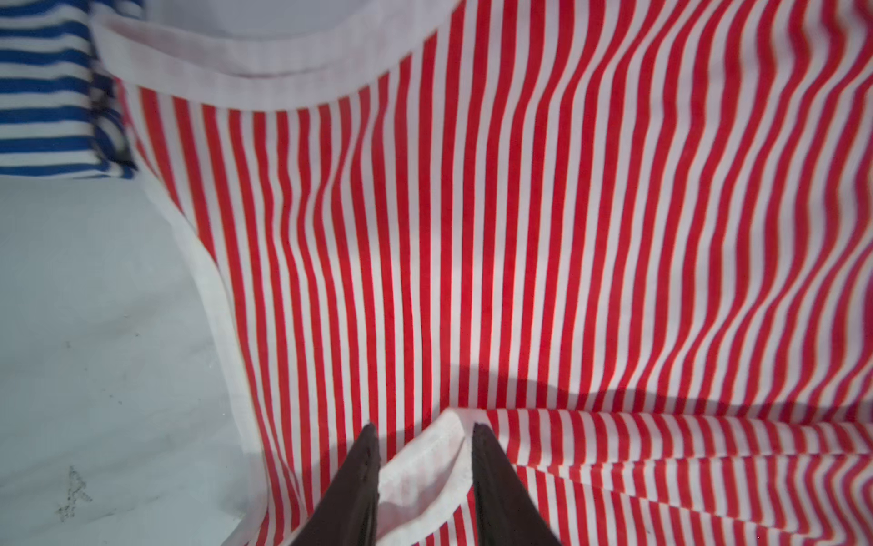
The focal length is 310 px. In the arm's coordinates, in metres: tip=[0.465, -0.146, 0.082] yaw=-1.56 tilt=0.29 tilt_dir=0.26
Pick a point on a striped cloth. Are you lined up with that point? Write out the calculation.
Striped cloth: at (519, 207)
Spot straight below the gripper: (440, 355)
Error right in the picture: about 0.035 m
Error up in the picture: about 0.067 m
Picture right, in the arm's axes = (cos(yaw), sin(yaw)) = (cos(-1.56), sin(-1.56)) = (0.011, -1.000)
Picture up, in the arm's axes = (-sin(yaw), cos(yaw)) = (1.000, 0.011)
Move = error right * picture right + error up * picture up = 0.035 * (0.011, -1.000) + 0.067 * (1.000, 0.011) = (0.067, -0.034) m
Target = tip + move = (0.465, -0.146) + (0.067, -0.034) = (0.532, -0.180) m
Length of the move = sqrt(0.067^2 + (-0.034)^2) = 0.075 m
Lined up (within 0.02 m)? 0.075 >= 0.02, so no
